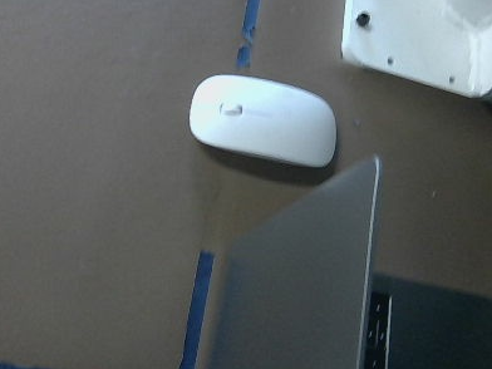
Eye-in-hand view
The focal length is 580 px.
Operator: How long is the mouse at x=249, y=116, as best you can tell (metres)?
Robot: 0.11 m
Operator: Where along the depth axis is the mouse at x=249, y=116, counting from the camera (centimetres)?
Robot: 41 cm
